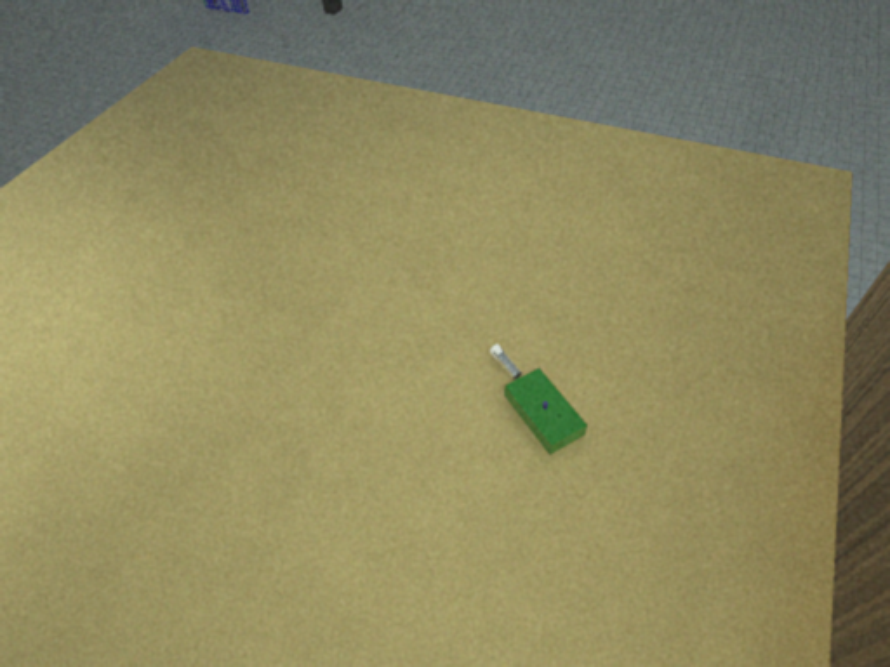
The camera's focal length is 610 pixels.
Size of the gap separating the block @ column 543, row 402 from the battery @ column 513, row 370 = 0.011 m
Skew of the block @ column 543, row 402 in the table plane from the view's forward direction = 26°
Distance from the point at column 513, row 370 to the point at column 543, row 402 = 0.061 m
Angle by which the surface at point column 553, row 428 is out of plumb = 89°
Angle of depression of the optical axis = 51°
